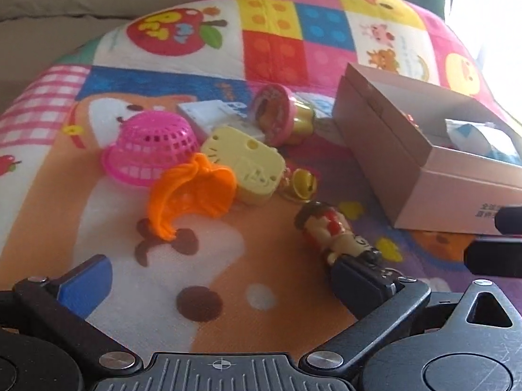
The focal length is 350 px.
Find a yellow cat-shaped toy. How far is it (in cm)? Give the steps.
Location: (247, 158)
Opposite edges: (219, 127), (273, 193)
Size in the image = √((273 − 219)² + (193 − 127)²) = 85 px
True size ≈ 5.9 cm
Distance = focal length × true size ÷ size in the image = 350 × 5.9 ÷ 85 = 24.3 cm
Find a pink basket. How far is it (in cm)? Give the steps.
Location: (149, 144)
Opposite edges: (107, 174), (185, 119)
Size in the image = √((185 − 107)² + (174 − 119)²) = 95 px
True size ≈ 6.8 cm
Distance = focal length × true size ÷ size in the image = 350 × 6.8 ÷ 95 = 25.1 cm
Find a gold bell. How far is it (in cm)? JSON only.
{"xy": [301, 185], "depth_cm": 24.0}
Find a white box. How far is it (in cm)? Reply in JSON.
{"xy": [214, 116], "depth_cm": 30.4}
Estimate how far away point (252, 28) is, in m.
0.493
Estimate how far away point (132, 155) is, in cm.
23.4
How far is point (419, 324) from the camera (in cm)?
8.2
